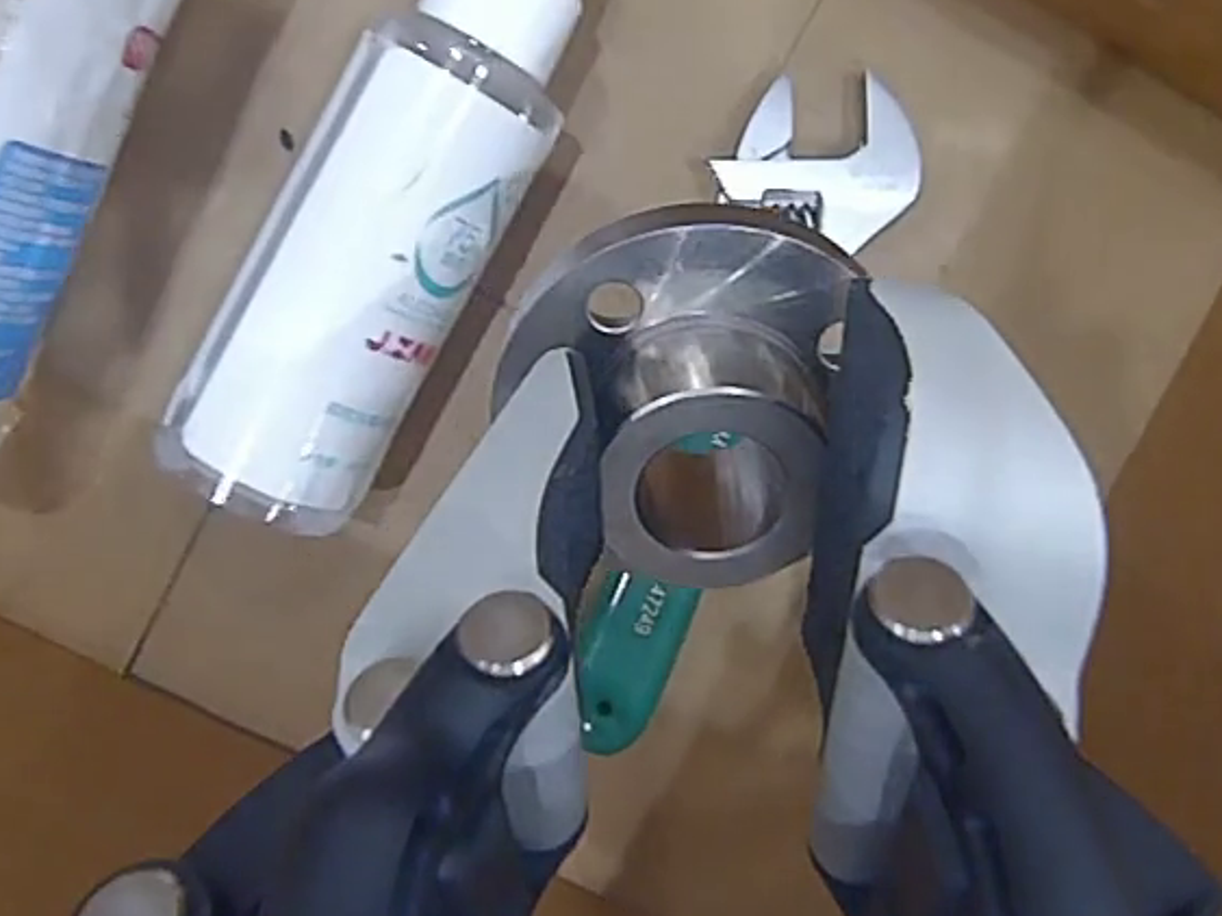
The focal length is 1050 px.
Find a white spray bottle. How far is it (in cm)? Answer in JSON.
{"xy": [396, 229], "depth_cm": 18.2}
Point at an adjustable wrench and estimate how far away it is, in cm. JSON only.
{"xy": [867, 185], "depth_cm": 21.4}
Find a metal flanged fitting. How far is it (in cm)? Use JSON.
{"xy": [704, 448], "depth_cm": 12.5}
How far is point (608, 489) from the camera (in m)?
0.119
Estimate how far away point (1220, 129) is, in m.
0.227
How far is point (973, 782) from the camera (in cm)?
7.5
